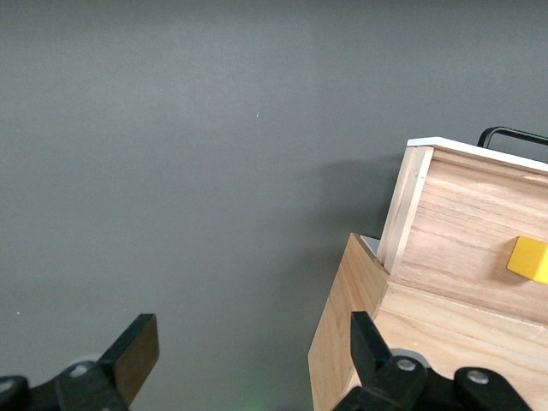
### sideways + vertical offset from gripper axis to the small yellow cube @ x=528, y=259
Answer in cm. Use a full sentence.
In the tool frame, pointing the fingers straight at the small yellow cube @ x=528, y=259 calls for a shift of 33.4 cm right and 2.6 cm down.

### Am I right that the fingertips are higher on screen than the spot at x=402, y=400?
Yes.

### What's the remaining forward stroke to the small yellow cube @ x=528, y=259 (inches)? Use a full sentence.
The forward distance from the fingertips along the tool axis to the small yellow cube @ x=528, y=259 is 10.2 in.

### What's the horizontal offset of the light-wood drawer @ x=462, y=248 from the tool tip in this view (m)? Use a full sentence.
The lateral shift required before the jaws line up with the light-wood drawer @ x=462, y=248 is 0.267 m right.

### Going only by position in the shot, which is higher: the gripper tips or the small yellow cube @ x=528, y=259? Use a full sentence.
In the shot, the small yellow cube @ x=528, y=259 appears higher than the gripper tips.

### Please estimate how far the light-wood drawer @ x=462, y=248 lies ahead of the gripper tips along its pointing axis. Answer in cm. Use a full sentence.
The forward distance from the fingertips along the tool axis to the light-wood drawer @ x=462, y=248 is 29.1 cm.

